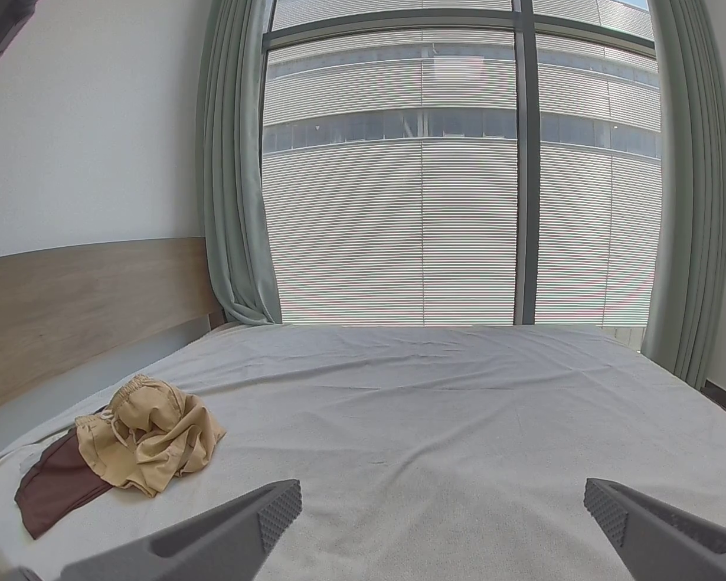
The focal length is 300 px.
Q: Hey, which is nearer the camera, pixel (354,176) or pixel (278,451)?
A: pixel (278,451)
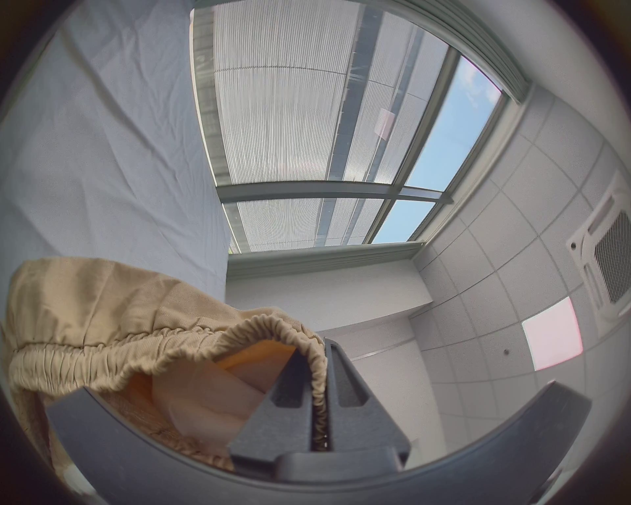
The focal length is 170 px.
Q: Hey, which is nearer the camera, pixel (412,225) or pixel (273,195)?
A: pixel (273,195)
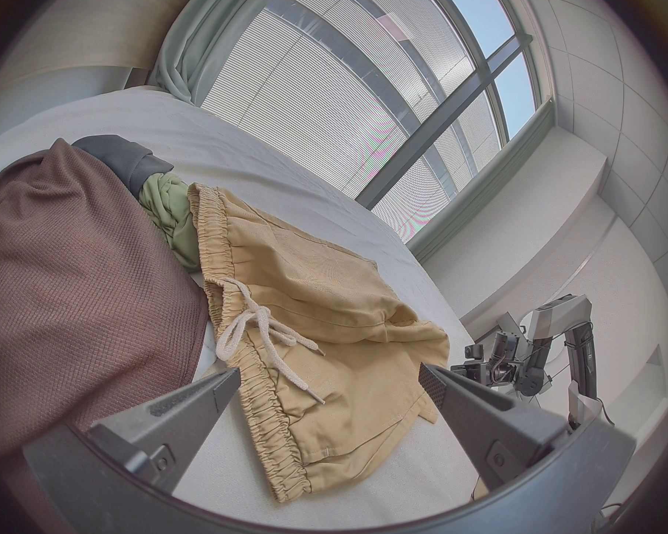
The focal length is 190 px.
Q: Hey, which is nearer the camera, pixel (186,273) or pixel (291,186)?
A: pixel (186,273)
